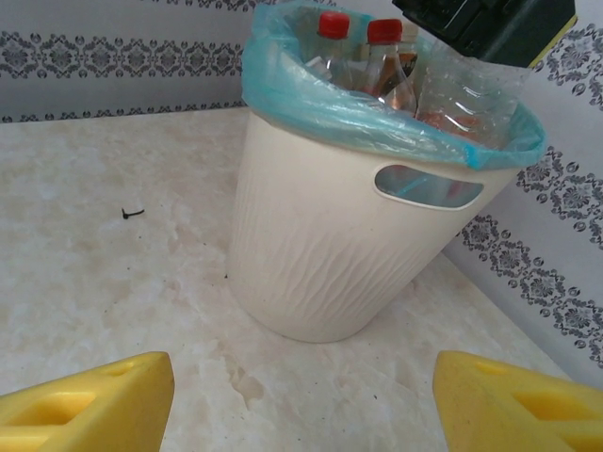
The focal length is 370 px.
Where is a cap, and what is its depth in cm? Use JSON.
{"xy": [334, 24], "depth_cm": 36.0}
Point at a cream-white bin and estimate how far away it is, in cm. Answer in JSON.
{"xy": [325, 247], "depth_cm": 32.4}
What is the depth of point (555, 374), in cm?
53.7
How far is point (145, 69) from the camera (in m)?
0.686
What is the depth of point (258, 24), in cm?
27.5
